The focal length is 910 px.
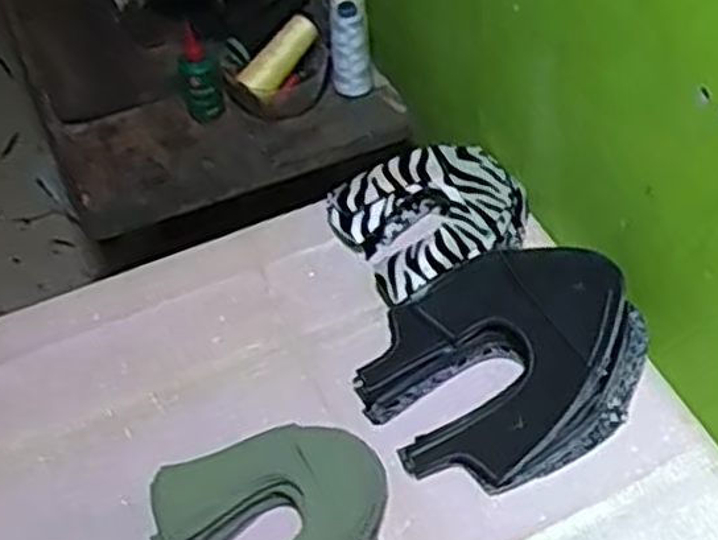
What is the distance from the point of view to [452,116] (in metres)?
1.334

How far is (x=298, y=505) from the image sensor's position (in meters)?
0.747

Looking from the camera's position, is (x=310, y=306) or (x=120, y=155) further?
(x=120, y=155)

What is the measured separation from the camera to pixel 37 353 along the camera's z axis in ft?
2.926

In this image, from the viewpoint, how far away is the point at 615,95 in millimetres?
759

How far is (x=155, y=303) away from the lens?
3.030ft

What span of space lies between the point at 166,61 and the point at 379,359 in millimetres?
578

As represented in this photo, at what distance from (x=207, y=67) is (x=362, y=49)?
0.595ft

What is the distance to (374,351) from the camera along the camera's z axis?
2.767 ft

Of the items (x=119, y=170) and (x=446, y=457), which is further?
(x=119, y=170)

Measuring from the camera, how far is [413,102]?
1.404m

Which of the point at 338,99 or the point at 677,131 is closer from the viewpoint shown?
the point at 677,131

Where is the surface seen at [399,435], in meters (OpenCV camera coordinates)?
(0.036, 0.148, 0.819)

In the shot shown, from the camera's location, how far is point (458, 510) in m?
0.758

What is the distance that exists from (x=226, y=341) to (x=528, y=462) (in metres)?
0.321

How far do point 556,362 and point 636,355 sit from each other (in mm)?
88

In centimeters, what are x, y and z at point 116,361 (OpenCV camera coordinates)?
(-22.6, 8.6, 88.5)

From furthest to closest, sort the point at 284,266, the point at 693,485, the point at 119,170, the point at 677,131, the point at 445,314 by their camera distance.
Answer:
the point at 119,170
the point at 284,266
the point at 445,314
the point at 693,485
the point at 677,131

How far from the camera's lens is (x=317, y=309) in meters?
0.916

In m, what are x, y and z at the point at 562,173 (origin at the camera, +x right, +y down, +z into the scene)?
(0.207, -0.098, 0.913)

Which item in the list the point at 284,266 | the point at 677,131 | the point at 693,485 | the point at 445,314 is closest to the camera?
the point at 677,131

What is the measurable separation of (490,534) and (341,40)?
601 millimetres

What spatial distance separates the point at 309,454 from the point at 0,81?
174.0cm
